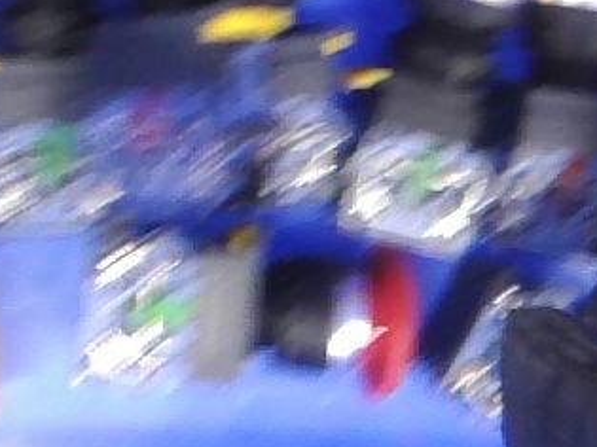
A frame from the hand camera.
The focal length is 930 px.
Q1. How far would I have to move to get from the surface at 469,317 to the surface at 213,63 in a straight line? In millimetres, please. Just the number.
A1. 101

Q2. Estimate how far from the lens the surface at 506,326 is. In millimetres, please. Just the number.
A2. 117

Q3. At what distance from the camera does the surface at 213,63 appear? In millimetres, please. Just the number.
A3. 176

